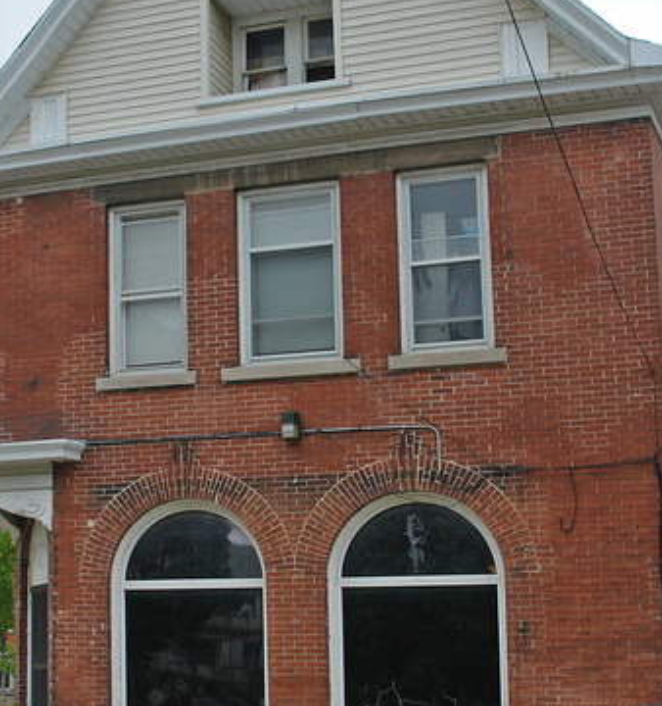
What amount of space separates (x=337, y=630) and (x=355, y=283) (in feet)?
11.0

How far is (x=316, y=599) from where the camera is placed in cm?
1365

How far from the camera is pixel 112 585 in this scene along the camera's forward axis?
14.6 meters

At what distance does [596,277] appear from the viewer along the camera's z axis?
13.3 meters

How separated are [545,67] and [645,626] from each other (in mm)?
5293

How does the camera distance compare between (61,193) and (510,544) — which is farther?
(61,193)

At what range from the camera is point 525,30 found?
13.8 metres

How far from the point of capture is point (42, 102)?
51.5 feet

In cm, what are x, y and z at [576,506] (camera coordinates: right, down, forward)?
(222, 139, 1292)

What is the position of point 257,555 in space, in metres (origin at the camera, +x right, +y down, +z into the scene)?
(-0.72, 1.98, 14.08)

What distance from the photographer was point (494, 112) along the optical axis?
45.0 feet

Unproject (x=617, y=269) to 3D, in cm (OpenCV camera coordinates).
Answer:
(266, -77, 1322)

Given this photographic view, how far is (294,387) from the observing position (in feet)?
46.1

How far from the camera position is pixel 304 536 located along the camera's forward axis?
1374 centimetres

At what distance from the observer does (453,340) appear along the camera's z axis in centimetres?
1383

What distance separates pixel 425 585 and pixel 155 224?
15.8ft

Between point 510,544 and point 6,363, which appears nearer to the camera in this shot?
point 510,544

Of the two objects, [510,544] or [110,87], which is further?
[110,87]

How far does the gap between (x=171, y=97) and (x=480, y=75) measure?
336 centimetres

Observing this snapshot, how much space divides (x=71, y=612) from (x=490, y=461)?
4.63 meters

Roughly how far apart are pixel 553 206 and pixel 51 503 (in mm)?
5900
